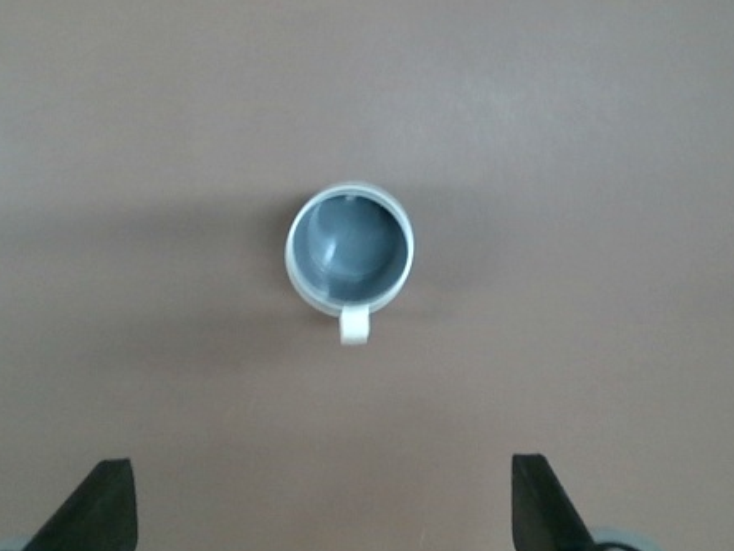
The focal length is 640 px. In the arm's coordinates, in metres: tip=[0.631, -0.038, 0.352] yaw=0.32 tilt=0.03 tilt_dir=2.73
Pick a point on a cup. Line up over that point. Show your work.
Cup: at (351, 247)
Where the gripper would land: (358, 273)
Offset right in the picture ~ -0.004 m
Offset up in the picture ~ 0.019 m
Picture right, in the arm's axes = (cos(yaw), sin(yaw)) = (cos(0.32), sin(0.32)) = (0.949, 0.315)
Picture up, in the arm's axes = (-sin(yaw), cos(yaw)) = (-0.315, 0.949)
Move = offset right * picture right + offset up * picture up = -0.004 * (0.949, 0.315) + 0.019 * (-0.315, 0.949) = (-0.010, 0.017) m
Target = tip + move = (0.631, -0.038) + (-0.010, 0.017) = (0.621, -0.021) m
Distance to move = sqrt((-0.010)**2 + 0.017**2) = 0.01972 m
Lined up to begin with (within 0.02 m)? 0.01972 < 0.02, so yes
